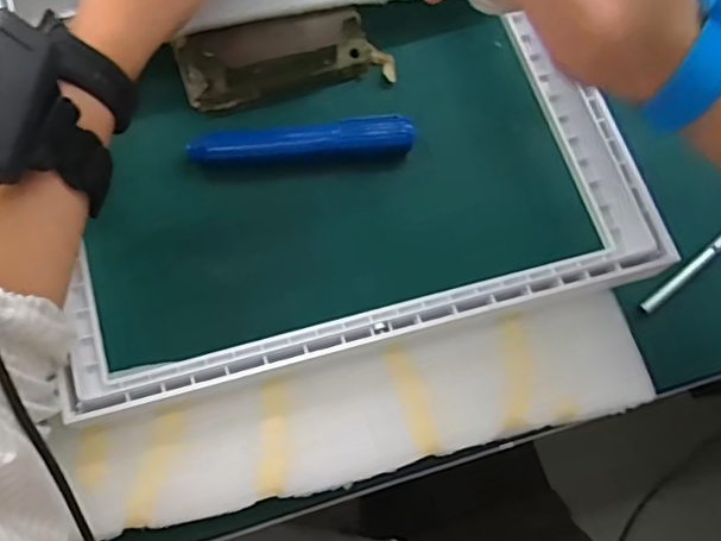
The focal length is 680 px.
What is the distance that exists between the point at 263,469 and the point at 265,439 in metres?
0.015

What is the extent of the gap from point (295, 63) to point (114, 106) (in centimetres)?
14.8

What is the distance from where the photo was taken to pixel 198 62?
1.422ft

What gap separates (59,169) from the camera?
0.302 meters

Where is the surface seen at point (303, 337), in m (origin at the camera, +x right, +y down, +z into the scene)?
(-0.031, 0.035, 0.354)

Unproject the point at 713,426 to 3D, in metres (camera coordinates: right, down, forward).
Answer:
(0.543, 0.243, 1.117)

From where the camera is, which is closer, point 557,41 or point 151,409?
point 557,41

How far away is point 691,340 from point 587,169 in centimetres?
27.0

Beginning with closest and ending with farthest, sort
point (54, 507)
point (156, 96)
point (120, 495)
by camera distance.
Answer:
point (54, 507)
point (120, 495)
point (156, 96)

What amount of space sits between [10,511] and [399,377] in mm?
199

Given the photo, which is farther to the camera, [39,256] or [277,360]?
[277,360]

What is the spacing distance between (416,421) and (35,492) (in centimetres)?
19.1

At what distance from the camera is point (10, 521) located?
0.869ft

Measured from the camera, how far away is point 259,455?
1.140ft

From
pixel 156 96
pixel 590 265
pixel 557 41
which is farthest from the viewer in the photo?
pixel 156 96

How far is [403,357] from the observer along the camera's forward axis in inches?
14.46

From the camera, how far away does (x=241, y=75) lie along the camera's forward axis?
1.430 ft

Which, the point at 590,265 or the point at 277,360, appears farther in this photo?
the point at 590,265

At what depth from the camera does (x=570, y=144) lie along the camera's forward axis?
419 millimetres

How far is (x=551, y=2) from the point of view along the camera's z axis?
0.242 meters

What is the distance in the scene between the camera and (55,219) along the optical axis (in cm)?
30.3

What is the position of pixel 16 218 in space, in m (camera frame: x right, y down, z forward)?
(-0.152, -0.023, 0.283)

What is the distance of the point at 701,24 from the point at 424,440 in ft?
0.733
